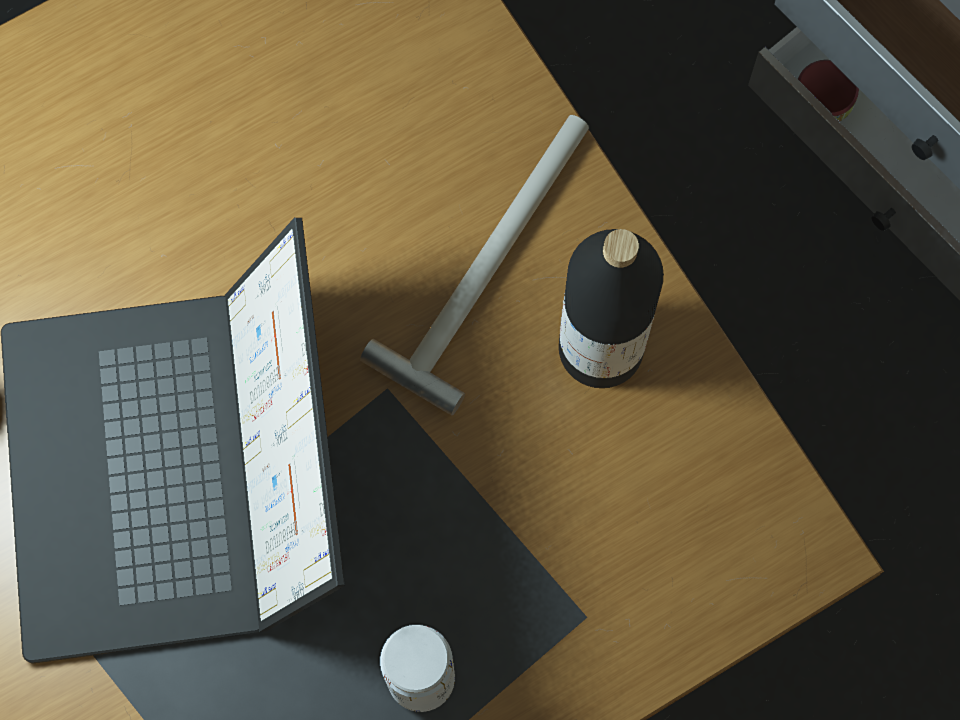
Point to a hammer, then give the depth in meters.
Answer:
[474,282], 1.972 meters

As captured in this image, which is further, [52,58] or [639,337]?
[52,58]

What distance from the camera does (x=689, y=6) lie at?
9.323 ft

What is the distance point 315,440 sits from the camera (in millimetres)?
1748

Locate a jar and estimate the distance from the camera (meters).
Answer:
(418, 668), 1.737 meters

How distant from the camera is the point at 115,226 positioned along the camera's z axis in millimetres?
2018

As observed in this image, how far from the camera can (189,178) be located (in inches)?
80.03

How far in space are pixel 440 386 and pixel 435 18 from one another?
422mm

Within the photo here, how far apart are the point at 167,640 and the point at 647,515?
49.1 centimetres

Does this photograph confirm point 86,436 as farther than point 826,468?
No

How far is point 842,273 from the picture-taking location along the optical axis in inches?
107.25

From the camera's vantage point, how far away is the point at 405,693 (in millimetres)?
1749

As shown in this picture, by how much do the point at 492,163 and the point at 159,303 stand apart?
0.38 meters

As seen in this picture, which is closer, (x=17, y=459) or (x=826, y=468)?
(x=17, y=459)

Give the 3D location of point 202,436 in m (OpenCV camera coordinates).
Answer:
(-0.280, 0.077, 1.940)

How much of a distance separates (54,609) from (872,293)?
1.32 m

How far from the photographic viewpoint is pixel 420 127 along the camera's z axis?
6.720ft

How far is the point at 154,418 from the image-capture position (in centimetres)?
194.5

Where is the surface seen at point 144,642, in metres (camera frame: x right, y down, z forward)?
(-0.329, 0.277, 1.883)
